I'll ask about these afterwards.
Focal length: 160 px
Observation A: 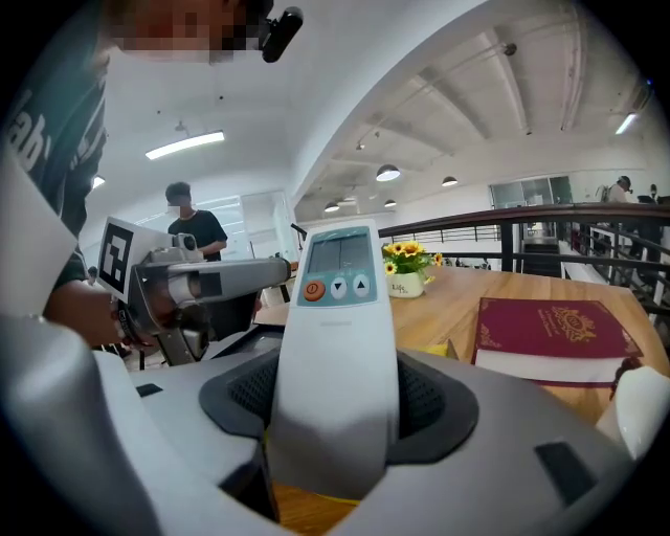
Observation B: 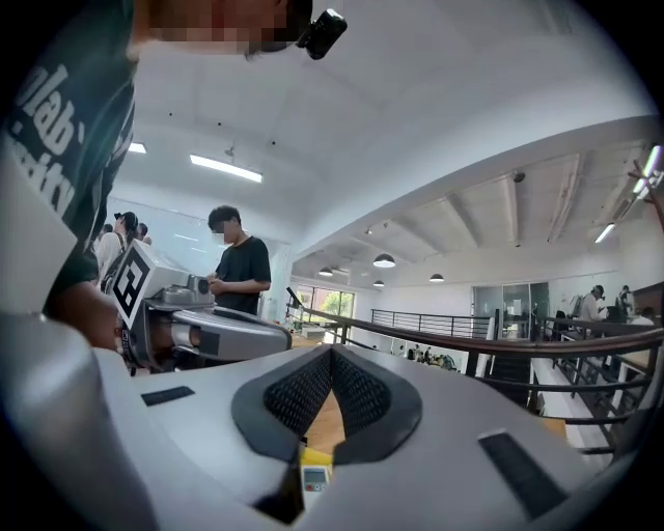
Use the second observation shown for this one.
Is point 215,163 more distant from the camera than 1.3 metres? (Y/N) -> Y.
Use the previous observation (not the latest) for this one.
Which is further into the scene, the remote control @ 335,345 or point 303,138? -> point 303,138
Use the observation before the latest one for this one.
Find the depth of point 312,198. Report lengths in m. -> 5.77
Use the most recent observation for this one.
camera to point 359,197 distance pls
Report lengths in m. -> 1.96
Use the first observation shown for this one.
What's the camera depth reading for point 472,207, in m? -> 4.39
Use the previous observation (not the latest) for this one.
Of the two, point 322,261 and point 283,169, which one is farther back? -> point 283,169
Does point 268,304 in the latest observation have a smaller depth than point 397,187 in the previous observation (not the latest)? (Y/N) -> Y.
